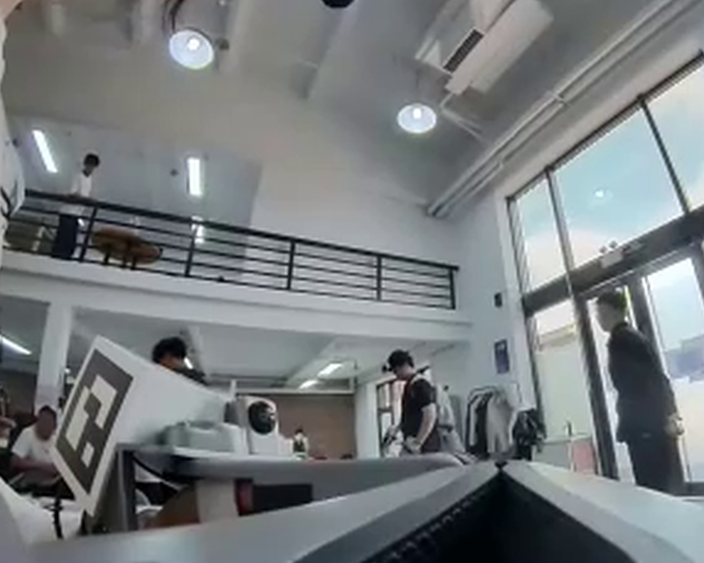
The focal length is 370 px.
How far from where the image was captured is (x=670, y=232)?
2.675 meters

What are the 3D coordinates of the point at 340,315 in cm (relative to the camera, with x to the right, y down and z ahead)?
(-15.3, 45.6, 516.8)

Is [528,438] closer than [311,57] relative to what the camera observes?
Yes

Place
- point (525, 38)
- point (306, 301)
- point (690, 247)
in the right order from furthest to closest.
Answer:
point (306, 301)
point (525, 38)
point (690, 247)

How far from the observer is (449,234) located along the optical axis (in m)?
6.314

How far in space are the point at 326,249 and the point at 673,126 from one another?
473.4 cm

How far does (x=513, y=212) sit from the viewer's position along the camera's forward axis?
5.238 metres

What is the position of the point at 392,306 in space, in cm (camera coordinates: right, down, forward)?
(55.9, 34.9, 537.6)

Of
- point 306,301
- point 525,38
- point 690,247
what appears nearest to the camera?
point 690,247

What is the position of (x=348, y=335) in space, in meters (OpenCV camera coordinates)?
(-0.062, 0.725, 5.196)

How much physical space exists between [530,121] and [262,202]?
151.37 inches

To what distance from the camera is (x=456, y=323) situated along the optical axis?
5.600 m

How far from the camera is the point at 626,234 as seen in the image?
3.236 metres

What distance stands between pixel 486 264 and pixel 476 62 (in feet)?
9.287

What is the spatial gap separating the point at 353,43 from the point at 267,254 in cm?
309.7

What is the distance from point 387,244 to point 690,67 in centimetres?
474.1

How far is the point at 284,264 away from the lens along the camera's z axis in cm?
532.3

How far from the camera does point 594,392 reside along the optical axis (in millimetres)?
3363

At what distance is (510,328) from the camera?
4604 mm

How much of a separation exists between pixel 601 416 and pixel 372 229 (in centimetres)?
419.3

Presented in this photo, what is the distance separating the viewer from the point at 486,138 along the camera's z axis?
16.482 feet

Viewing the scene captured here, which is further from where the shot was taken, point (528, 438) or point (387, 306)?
point (387, 306)

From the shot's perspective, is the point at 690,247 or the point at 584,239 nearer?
the point at 690,247
